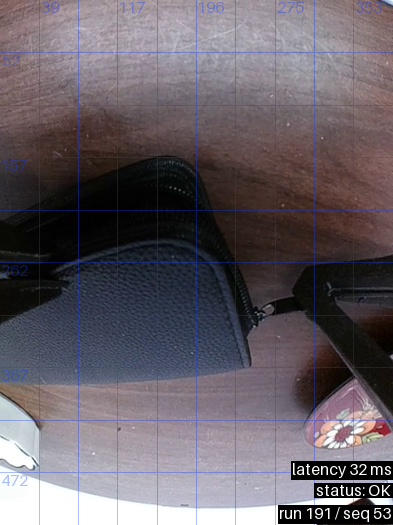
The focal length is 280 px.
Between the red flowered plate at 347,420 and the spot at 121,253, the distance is twenty-five centimetres.
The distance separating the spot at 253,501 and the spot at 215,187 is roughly fifty-six centimetres.
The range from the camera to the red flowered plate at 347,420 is twenty centimetres.
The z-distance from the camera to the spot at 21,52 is eight centimetres.
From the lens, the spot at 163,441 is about twenty-three centimetres away.
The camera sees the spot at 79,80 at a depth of nine centimetres.
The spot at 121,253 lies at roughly eight centimetres from the camera.
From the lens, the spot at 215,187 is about twelve centimetres away.
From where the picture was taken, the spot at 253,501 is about thirty-nine centimetres away.
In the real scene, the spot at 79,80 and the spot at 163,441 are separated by twenty-nine centimetres, point to point.
